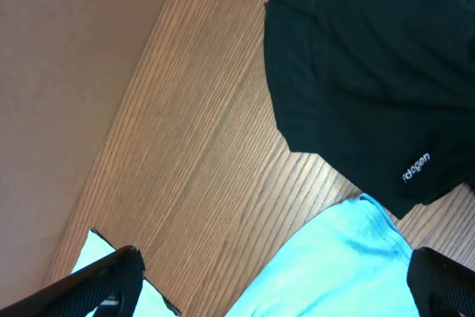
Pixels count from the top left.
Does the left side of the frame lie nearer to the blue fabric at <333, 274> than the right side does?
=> No.
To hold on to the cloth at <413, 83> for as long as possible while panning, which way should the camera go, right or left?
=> Right.
